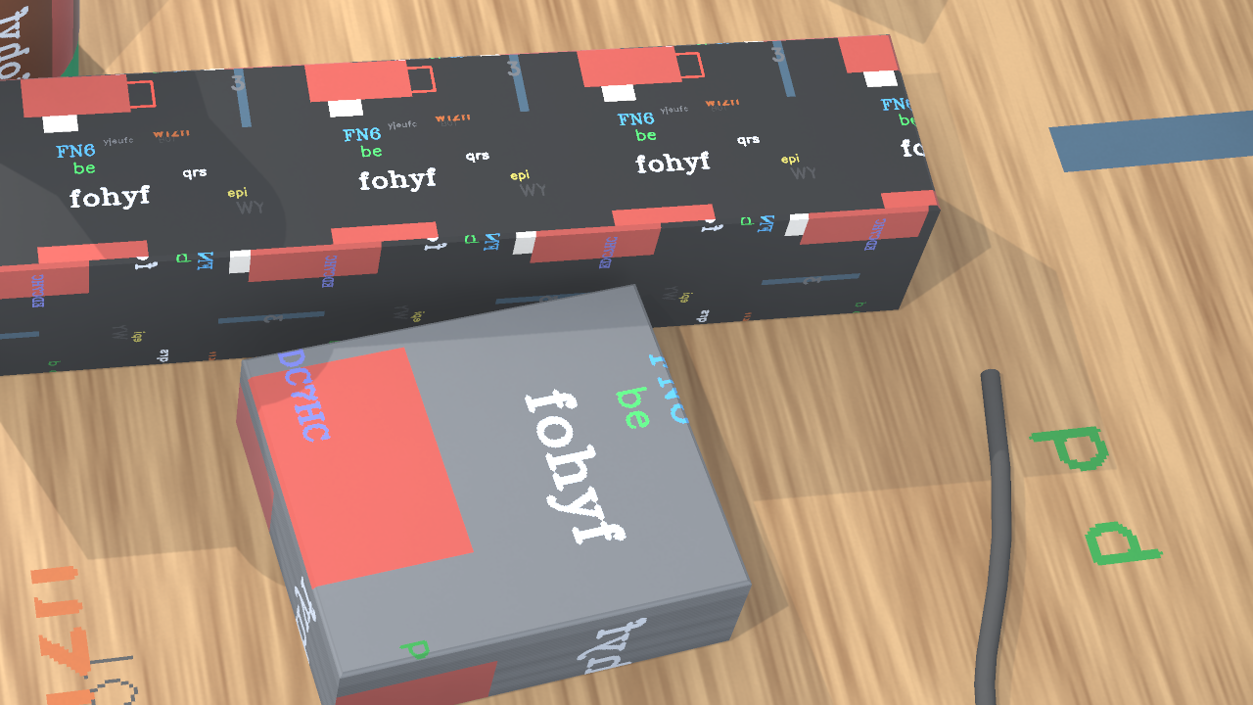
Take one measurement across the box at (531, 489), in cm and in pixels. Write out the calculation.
Actual size ≈ 8.3 cm
Opposite edges: (274, 549), (699, 450)
Apparent size = √((699 − 274)² + (549 − 450)²) = 436 px
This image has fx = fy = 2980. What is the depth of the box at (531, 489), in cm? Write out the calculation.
Distance from the camera = focal length × actual size / apparent size = 2980 × 8.3 / 436 = 56.7 cm
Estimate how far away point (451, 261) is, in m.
0.581
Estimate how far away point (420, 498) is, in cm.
55.8
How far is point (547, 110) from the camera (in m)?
0.595
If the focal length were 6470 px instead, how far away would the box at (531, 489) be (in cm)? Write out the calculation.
Distance from the camera = focal length × actual size / apparent size = 6470 × 8.3 / 436 = 123.2 cm
